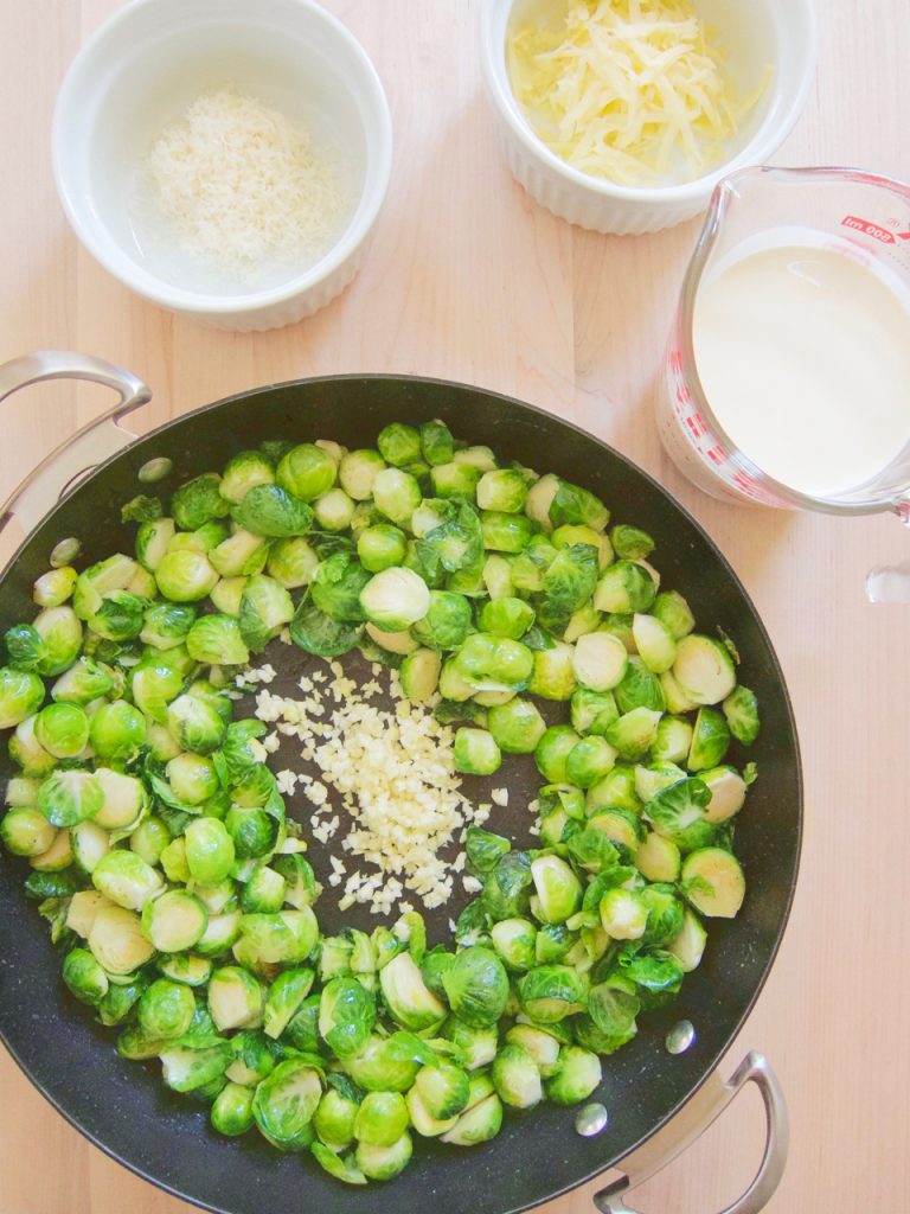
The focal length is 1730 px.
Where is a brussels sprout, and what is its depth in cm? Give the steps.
Position in the image: (288, 1105)
Edge pixels: (281, 1150), (295, 1059)
Apparent size = √((295 − 281)² + (1150 − 1059)²) = 92 px
Real size ≈ 3.2 cm
Depth = focal length × real size / apparent size = 1730 × 3.2 / 92 = 60.2 cm
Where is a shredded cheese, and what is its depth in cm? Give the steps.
Position in the image: (243, 186)
Edge pixels: (167, 128), (325, 244)
Apparent size = √((325 − 167)² + (244 − 128)²) = 196 px
Real size ≈ 6.9 cm
Depth = focal length × real size / apparent size = 1730 × 6.9 / 196 = 60.9 cm
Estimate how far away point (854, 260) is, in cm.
59.9
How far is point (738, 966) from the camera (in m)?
0.603
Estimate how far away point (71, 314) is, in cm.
63.8
